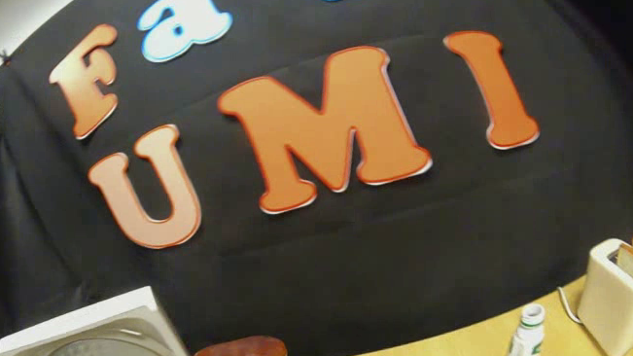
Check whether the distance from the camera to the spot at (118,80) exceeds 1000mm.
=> No
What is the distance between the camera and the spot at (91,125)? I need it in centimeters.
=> Approx. 65.9cm
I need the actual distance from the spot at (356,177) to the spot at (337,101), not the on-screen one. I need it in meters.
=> Approx. 0.166m
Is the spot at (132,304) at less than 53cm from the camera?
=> Yes
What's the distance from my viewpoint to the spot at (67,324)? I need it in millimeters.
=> Approx. 201mm
